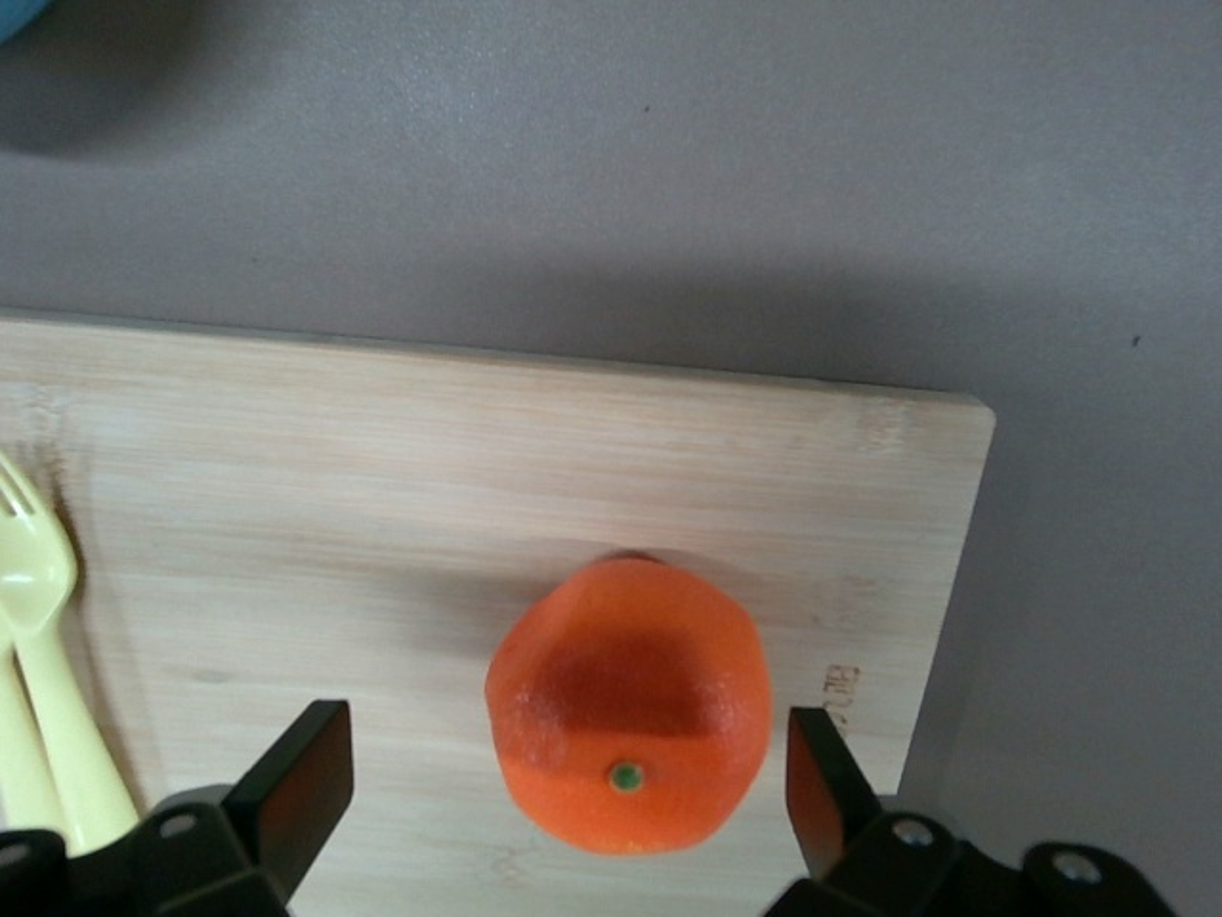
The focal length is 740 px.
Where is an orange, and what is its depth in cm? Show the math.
Position in the image: (629, 705)
Edge pixels: (606, 559), (655, 853)
Apparent size = √((655 - 606)² + (853 - 559)²) = 298 px
True size ≈ 7.4 cm
Depth = focal length × true size / apparent size = 740 × 7.4 / 298 = 18.4 cm
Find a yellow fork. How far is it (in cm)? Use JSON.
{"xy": [39, 575], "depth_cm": 21.3}
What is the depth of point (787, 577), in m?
0.22
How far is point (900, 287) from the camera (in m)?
0.20
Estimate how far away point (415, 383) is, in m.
0.20
